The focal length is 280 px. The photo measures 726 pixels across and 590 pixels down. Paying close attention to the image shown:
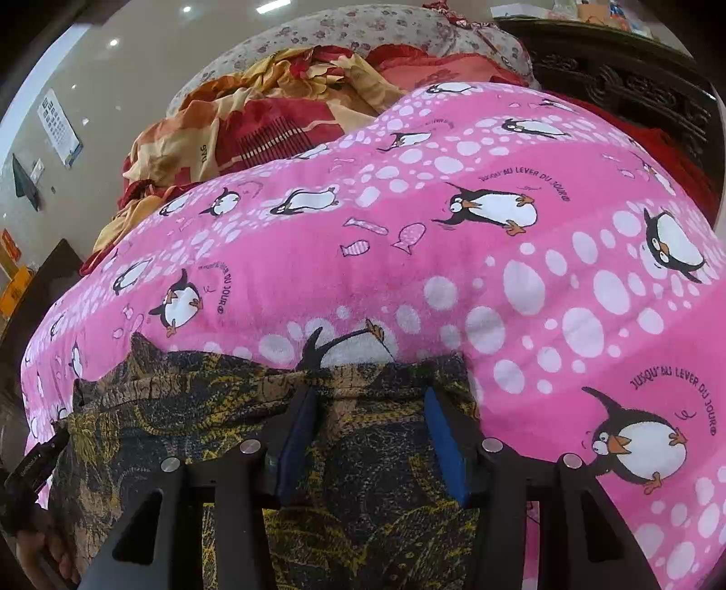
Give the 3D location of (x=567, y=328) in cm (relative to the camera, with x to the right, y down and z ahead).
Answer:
(8.7, 0.4, 9.8)

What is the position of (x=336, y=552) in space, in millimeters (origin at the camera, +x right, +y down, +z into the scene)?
(-10, 83, 75)

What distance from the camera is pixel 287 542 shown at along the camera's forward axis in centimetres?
7.5

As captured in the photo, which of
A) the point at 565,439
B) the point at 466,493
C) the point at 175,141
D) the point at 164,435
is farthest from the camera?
the point at 175,141

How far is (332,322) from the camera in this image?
5.09 inches

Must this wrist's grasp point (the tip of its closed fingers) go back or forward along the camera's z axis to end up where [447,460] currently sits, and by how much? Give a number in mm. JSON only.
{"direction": "back", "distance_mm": 51}

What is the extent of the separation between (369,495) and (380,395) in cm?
4.0

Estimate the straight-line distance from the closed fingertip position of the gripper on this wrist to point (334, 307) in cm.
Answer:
4.5

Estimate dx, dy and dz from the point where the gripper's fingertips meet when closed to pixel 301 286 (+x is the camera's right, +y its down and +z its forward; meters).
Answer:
(-0.033, -0.053, 0.012)

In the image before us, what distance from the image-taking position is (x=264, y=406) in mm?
111

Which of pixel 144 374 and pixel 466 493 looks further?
pixel 144 374

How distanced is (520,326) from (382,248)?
0.078m

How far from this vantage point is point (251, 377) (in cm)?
11.8

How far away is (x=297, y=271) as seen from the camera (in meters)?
0.146

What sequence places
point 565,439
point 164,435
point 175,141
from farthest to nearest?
point 175,141 → point 164,435 → point 565,439

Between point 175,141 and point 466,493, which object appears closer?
point 466,493

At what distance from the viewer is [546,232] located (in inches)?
4.56

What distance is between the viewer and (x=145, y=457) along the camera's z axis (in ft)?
0.341

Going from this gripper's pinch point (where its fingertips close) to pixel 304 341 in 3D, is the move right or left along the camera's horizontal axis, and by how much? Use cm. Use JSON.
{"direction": "left", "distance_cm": 2.9}

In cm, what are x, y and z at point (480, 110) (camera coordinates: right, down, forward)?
(10.9, -19.6, 19.5)

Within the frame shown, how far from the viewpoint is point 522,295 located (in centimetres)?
11.1

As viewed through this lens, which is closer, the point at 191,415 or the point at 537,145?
the point at 191,415

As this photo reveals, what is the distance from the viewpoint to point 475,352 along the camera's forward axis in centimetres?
11.1

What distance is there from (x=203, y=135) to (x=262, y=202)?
0.457 meters

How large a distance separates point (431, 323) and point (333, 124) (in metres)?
0.550

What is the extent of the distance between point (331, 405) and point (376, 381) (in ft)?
0.068

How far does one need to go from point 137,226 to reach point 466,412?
448 millimetres
